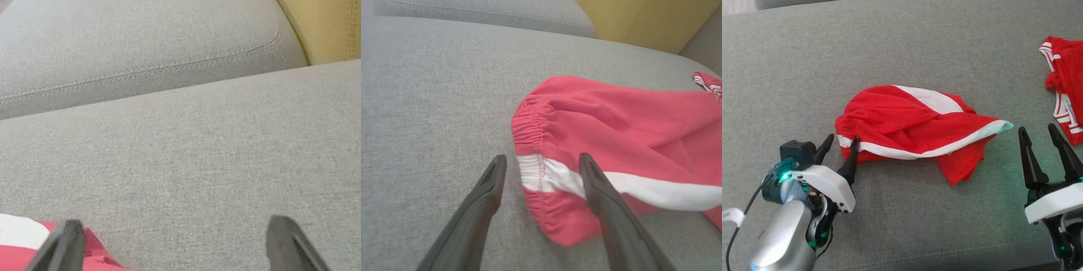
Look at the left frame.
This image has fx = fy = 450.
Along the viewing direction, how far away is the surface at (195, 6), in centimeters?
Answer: 68.7cm
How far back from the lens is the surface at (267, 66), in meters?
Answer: 0.606m
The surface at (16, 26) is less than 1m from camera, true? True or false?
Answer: true
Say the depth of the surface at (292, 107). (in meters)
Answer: 0.358m
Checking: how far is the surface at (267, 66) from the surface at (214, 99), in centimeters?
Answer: 23.0cm
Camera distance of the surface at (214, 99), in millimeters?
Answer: 400mm
